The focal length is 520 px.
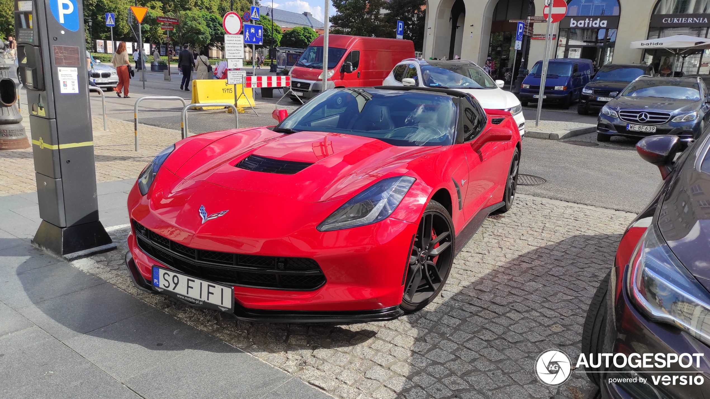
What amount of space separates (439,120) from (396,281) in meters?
1.73

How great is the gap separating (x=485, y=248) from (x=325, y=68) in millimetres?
5961

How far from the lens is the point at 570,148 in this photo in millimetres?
11219

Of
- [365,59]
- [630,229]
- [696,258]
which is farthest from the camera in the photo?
[365,59]

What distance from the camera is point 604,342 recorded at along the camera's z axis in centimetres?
206

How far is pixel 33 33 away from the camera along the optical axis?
12.0 ft

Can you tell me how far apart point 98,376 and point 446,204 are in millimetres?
2244

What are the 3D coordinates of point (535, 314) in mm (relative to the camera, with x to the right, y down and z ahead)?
(1189, 755, 3438)

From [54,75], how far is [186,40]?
5825cm

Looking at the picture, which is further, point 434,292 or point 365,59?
point 365,59

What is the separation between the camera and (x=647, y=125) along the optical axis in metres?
11.3

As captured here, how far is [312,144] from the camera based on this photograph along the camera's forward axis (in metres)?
3.61

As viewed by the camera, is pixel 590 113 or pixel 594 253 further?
pixel 590 113

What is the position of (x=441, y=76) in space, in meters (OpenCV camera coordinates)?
(1.85, -2.62, 11.15)

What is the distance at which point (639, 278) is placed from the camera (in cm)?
188

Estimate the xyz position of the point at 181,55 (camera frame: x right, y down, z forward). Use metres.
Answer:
(-6.83, -5.67, 20.58)

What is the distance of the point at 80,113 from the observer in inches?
157

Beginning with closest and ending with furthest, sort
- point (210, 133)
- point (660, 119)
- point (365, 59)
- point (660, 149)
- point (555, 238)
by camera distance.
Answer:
point (660, 149) < point (210, 133) < point (555, 238) < point (660, 119) < point (365, 59)

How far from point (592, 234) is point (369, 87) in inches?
106

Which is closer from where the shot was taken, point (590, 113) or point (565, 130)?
point (565, 130)

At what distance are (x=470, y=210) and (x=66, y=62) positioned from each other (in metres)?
3.19

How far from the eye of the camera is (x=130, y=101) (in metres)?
16.8

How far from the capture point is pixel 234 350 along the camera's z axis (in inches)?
112
